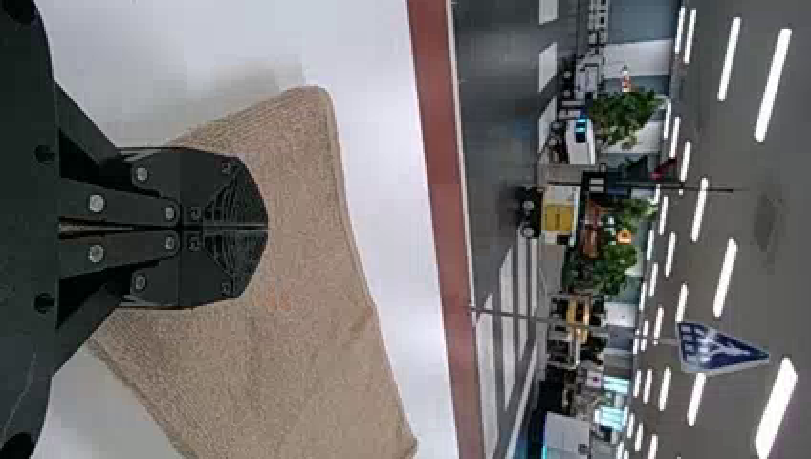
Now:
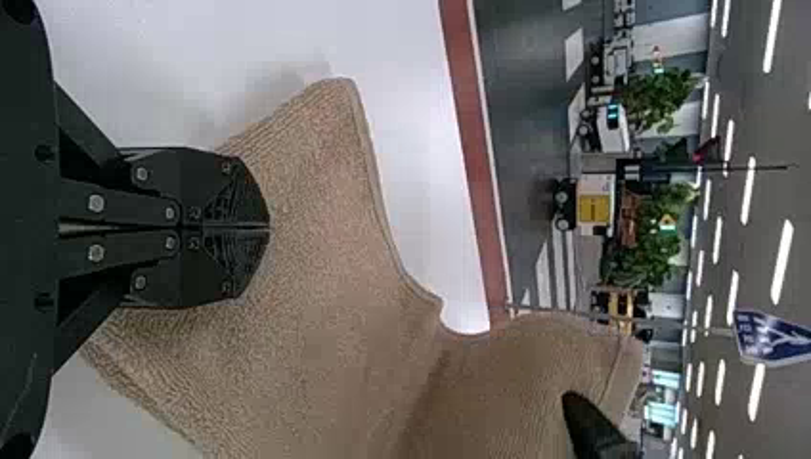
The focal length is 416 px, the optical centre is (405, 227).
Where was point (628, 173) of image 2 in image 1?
[593, 185]
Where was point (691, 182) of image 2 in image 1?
[649, 198]
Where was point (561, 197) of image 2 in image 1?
[528, 205]
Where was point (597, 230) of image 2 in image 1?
[560, 239]
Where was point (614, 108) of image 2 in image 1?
[583, 122]
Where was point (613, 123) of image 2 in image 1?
[580, 137]
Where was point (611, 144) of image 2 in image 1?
[578, 157]
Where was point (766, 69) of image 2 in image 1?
[720, 97]
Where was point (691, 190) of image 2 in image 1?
[649, 205]
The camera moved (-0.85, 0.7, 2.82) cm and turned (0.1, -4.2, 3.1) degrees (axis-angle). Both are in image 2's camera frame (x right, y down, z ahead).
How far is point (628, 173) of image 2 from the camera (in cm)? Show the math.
Match in image 1: (593, 185)
Lens distortion: small
With the camera's turn undone = (593, 185) rotated by (-0.1, 4.2, -3.1) degrees = (628, 173)
Shift in x = 628 - 628 = 0 px, too small to triangulate
Estimated depth ≈ 1196.2 cm
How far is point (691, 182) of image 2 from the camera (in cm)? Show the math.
Match in image 1: (649, 198)
Lens distortion: small
With the camera's turn undone = (649, 198) rotated by (-0.1, 4.2, -3.1) degrees = (690, 183)
Shift in x = 690 - 691 = -1 px, too small to triangulate
Estimated depth ≈ 1149.2 cm
